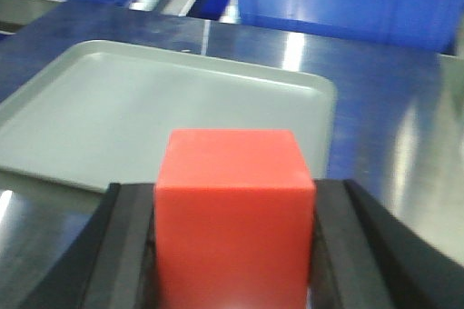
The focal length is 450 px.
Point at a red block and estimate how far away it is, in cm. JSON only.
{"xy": [232, 219], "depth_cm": 9.2}
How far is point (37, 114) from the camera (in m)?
0.501
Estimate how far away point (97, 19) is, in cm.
69.8
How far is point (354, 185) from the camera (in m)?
0.101
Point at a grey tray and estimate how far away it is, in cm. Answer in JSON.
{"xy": [150, 115], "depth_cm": 50.0}
